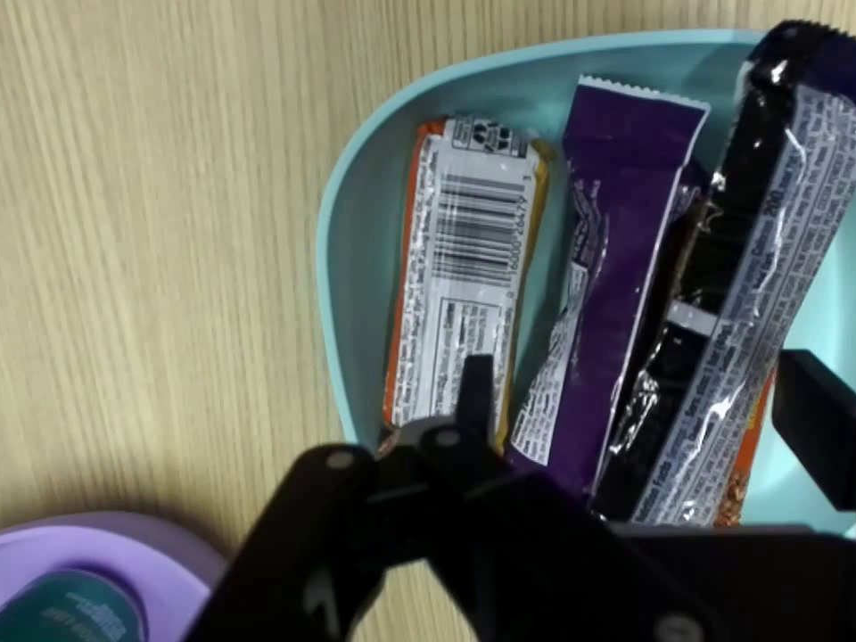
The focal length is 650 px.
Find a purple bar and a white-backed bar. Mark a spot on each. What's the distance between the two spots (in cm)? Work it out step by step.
Purple bar: pixel (619, 231), depth ≈ 18.5 cm
White-backed bar: pixel (475, 242), depth ≈ 19.8 cm
Offset across the image ≈ 4.2 cm
Depth offset = 19.8 - 18.5 = 1.3 cm
Straight-line distance = √(offset across the image² + depth offset²) = √(4.2² + 1.3²) = 4.4 cm
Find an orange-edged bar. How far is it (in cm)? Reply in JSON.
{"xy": [749, 447], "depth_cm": 19.8}
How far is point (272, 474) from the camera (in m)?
0.262
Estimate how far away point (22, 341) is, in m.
0.252
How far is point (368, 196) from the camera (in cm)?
21.2
